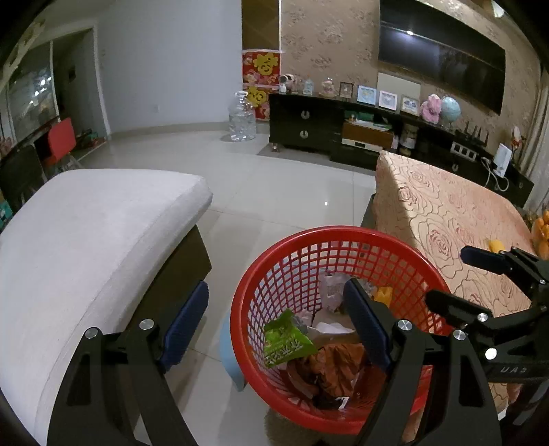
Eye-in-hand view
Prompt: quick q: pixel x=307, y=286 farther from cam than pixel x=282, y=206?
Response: No.

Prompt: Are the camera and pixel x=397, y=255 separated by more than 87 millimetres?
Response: Yes.

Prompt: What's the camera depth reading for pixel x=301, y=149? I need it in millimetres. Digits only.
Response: 1526

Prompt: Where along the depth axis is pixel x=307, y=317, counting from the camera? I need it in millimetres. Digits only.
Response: 267

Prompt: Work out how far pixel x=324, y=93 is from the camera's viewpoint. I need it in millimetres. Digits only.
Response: 1169

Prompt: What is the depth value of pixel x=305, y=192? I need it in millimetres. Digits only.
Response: 1113

